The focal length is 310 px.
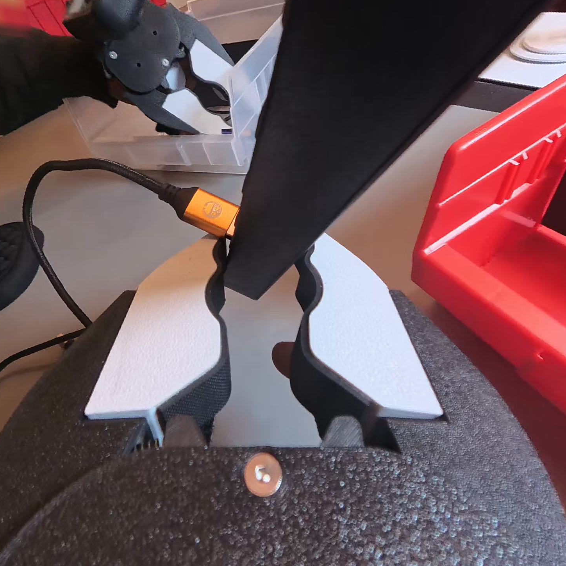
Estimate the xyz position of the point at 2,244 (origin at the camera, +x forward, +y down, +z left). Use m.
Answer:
(0.306, -0.042, 0.294)

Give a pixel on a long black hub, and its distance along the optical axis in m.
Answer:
(375, 41), 0.039 m

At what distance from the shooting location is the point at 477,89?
12.65 inches

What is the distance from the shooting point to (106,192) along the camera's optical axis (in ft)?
1.170

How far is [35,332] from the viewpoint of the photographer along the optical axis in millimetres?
256

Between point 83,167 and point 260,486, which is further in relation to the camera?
point 83,167

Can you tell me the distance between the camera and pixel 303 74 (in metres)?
0.045

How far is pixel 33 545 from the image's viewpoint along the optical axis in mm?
44

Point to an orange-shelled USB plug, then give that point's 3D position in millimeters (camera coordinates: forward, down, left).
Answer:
[211, 212], at (113, -27, 27)

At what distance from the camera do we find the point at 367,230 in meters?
0.247

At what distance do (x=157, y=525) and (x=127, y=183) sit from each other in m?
0.389

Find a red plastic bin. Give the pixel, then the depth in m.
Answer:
(517, 244), 0.213 m

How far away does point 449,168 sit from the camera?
132 millimetres

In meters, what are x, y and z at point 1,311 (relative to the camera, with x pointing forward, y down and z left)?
(0.278, 0.024, 0.262)

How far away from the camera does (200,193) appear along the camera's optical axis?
0.113 metres

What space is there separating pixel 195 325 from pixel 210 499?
0.041 m

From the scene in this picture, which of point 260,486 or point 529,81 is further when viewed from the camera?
point 529,81

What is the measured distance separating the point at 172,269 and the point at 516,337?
5.52 inches

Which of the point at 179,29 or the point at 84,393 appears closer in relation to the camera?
the point at 84,393
